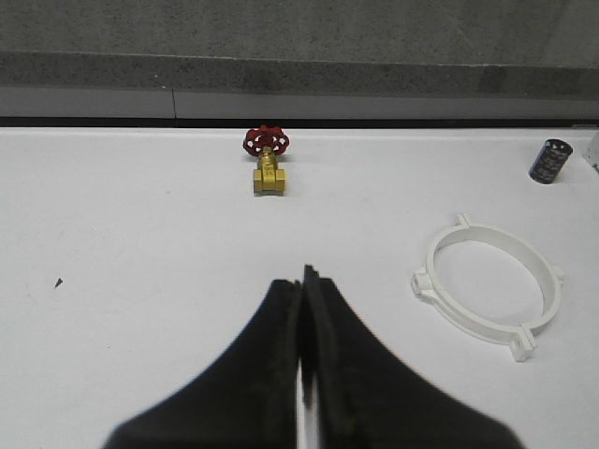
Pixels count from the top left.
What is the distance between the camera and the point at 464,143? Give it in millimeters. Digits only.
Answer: 590
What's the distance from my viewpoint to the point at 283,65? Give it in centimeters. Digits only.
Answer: 52.4
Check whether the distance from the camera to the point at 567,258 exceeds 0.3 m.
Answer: Yes.
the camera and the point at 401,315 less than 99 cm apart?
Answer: Yes.
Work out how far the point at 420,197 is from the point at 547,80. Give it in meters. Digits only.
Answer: 0.235
